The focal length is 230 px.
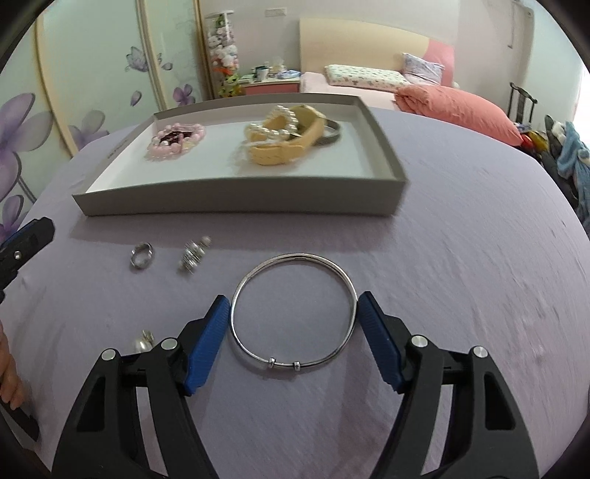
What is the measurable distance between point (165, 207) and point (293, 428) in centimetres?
18.1

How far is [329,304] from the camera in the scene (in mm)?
124

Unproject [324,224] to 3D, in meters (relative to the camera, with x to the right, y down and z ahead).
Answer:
(0.022, -0.011, 0.161)

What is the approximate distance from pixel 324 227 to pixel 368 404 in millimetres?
117

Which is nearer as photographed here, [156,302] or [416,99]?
[156,302]

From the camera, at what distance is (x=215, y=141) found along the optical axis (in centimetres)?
25.0

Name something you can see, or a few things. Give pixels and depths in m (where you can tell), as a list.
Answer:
- small beaded charm (192, 255): 0.144 m
- coral quilt (461, 107): 0.745 m
- lilac cloth (461, 258): 0.137 m
- pink bead bracelet (176, 140)
- grey band (332, 133)
- silver bangle (293, 311)

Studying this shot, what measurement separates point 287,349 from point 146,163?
0.27 meters

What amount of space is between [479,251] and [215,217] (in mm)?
216

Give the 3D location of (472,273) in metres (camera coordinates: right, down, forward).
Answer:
(0.131, 0.025, 0.129)

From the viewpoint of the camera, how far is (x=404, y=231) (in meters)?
0.15

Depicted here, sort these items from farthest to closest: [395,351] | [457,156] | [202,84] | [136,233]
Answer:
[202,84] > [457,156] > [136,233] > [395,351]

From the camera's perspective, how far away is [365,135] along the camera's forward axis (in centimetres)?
23.3

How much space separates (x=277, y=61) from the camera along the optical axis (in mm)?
1585

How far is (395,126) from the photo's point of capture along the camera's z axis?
0.28 meters

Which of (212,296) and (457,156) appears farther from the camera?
(457,156)

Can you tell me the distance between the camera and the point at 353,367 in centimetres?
10.1

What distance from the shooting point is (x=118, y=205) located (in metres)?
0.17
